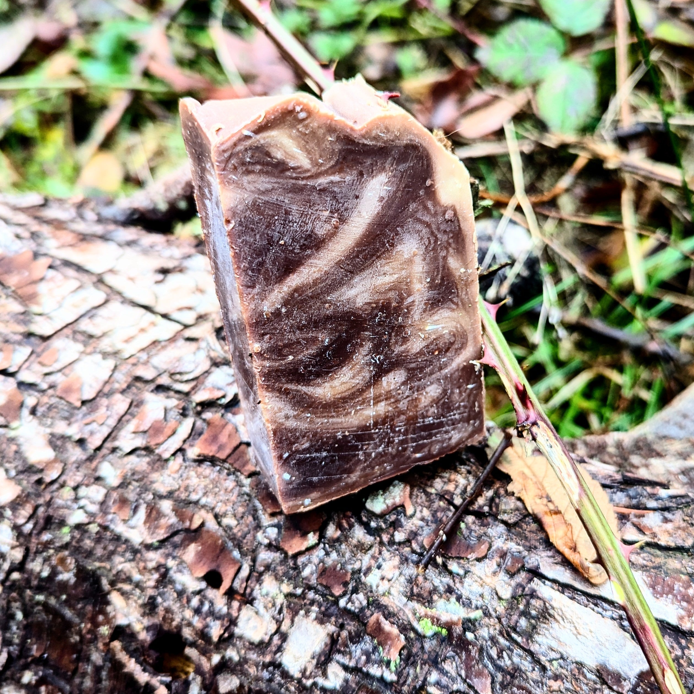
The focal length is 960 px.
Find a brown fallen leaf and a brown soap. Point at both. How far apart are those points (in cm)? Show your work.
Brown fallen leaf: pixel (555, 505), depth ~ 20.4 cm
Brown soap: pixel (339, 285), depth ~ 18.9 cm
Offset across the image ~ 6.4 cm
Depth offset = 20.4 - 18.9 = 1.5 cm
Total distance = sqrt(offset across the image**2 + depth offset**2) = sqrt(6.4**2 + 1.5**2) = 6.6 cm
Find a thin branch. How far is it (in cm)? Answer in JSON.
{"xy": [464, 503], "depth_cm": 20.6}
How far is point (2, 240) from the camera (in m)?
0.266
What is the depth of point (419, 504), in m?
0.210
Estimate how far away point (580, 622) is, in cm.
18.9
